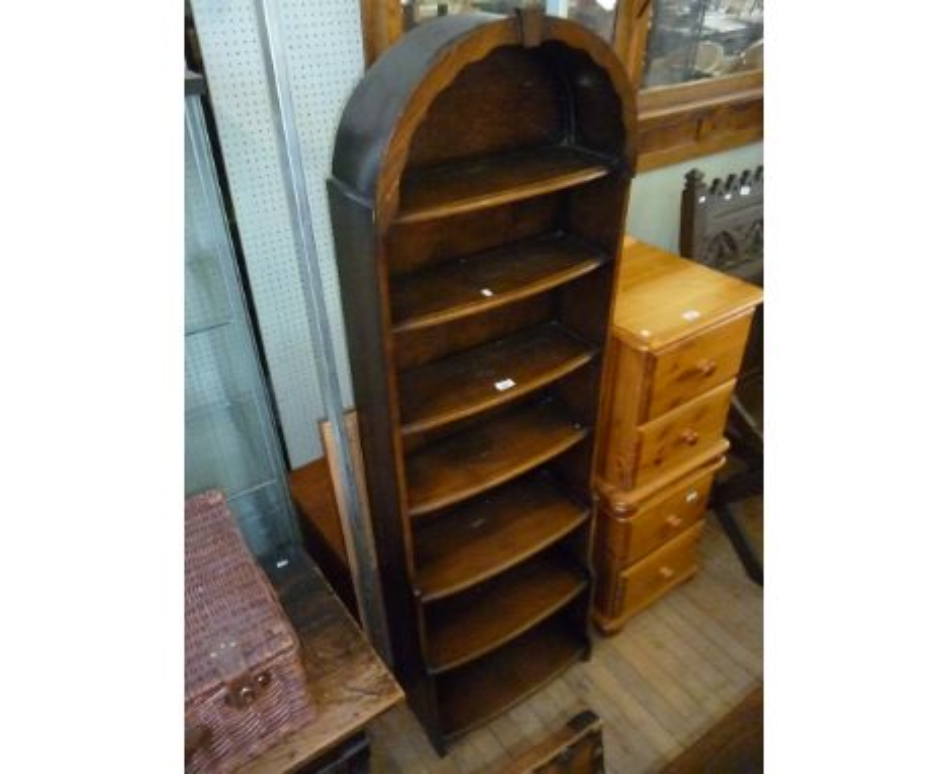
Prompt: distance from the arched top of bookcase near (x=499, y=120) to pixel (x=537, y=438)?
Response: About 0.64 metres, straight-line.

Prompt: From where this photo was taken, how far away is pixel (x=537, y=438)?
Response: About 1.72 metres from the camera.

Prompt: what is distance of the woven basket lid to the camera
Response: Looks like 1.39 metres.

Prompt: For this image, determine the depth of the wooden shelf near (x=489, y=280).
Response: Around 1.46 metres.

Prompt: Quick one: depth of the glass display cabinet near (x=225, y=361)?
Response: The depth is 1.49 metres.

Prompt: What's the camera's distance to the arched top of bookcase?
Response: It's 1.44 metres away.

